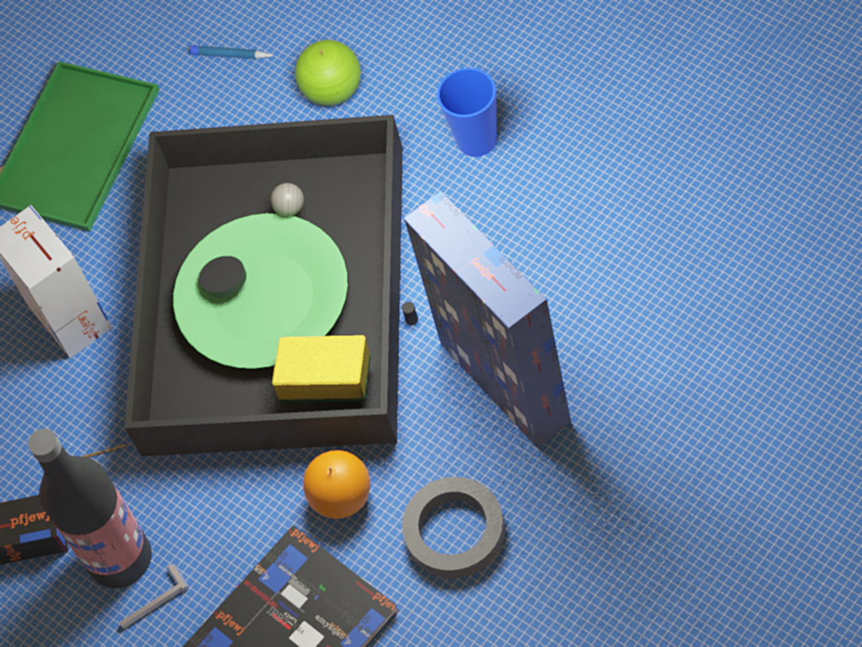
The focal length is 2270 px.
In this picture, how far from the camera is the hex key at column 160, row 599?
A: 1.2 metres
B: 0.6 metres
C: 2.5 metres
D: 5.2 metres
C

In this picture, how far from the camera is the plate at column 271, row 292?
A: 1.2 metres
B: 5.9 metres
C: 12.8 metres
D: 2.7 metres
D

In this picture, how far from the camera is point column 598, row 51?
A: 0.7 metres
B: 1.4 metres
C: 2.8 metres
C

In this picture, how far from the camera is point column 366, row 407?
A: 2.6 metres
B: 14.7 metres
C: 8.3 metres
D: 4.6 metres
A

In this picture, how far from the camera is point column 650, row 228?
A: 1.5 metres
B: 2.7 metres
B

